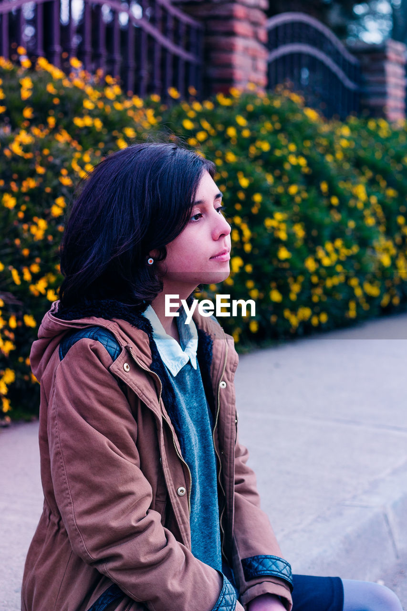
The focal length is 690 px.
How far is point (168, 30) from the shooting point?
20.2 feet

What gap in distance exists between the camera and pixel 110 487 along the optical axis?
1303 millimetres

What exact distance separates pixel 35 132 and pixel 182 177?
2.52 m

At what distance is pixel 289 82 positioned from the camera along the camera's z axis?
25.2 ft

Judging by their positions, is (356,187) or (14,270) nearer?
(14,270)

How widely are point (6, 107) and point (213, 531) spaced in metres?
3.14

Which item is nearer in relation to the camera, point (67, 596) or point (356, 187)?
point (67, 596)

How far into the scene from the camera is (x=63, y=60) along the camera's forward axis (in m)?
5.47

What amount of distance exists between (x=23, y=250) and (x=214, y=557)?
217 centimetres

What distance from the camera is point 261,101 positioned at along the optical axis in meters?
5.85

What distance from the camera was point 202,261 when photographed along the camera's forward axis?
1578mm

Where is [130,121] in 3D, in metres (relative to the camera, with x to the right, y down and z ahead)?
(-0.48, -1.22, 4.61)

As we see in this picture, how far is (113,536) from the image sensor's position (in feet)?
4.23

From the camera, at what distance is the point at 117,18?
5.54 m

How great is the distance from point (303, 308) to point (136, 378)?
4.21 meters

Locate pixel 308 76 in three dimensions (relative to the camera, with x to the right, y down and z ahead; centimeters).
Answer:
(125, -271, 821)

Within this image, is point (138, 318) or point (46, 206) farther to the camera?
point (46, 206)

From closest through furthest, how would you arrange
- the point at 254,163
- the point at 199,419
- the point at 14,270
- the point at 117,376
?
the point at 117,376
the point at 199,419
the point at 14,270
the point at 254,163

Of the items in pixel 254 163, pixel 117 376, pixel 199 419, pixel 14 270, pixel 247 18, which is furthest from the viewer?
pixel 247 18

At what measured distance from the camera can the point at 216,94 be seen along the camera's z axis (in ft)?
20.9

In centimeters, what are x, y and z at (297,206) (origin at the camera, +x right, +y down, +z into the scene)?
(74, -78, 548)

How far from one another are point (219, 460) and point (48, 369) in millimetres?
465

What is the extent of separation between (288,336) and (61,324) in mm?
4480
